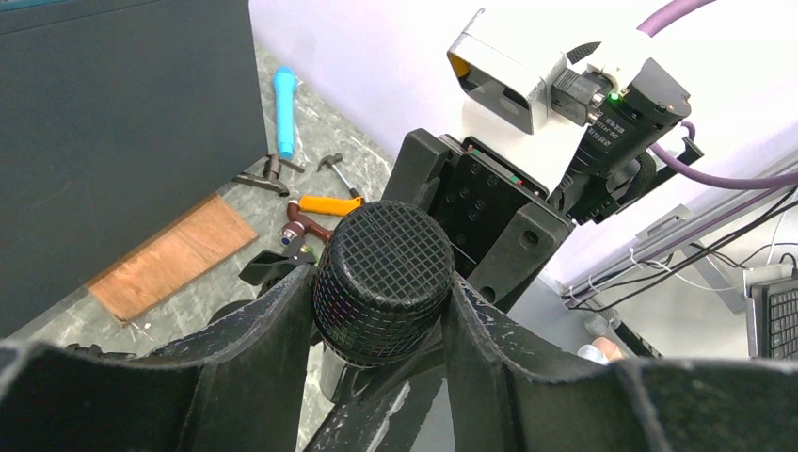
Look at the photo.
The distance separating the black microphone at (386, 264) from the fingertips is 28 millimetres.
